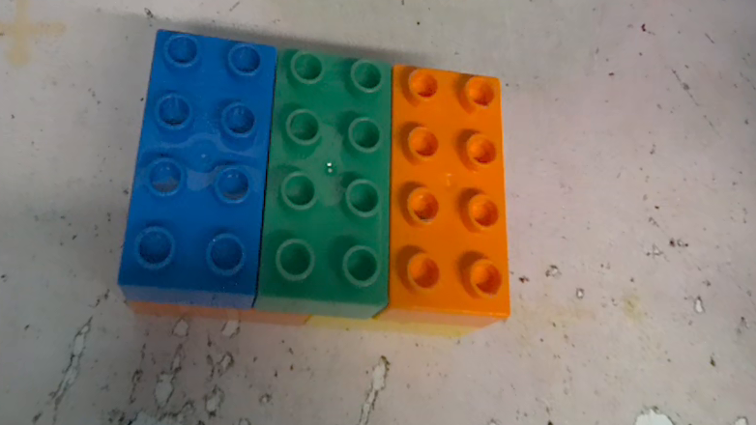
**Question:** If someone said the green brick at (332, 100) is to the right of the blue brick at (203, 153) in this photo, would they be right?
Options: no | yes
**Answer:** yes

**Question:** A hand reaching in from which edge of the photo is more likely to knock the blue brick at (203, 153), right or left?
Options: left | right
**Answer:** left

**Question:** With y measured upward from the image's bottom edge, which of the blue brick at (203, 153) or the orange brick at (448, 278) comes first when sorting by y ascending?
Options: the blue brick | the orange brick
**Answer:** the orange brick

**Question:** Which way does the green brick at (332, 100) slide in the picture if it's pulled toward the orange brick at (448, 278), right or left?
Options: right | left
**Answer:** right

